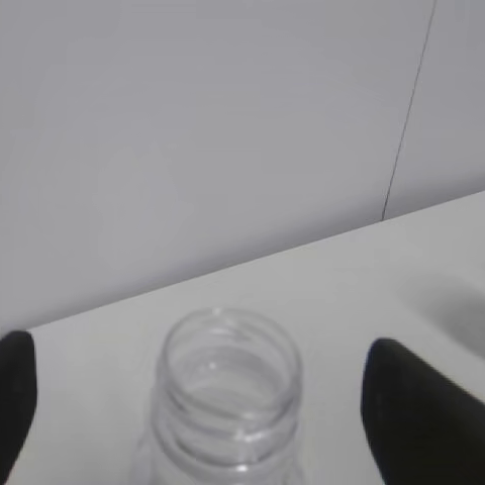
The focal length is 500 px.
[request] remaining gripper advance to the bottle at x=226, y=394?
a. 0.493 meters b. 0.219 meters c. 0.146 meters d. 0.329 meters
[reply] c
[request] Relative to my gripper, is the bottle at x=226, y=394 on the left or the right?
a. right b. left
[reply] a
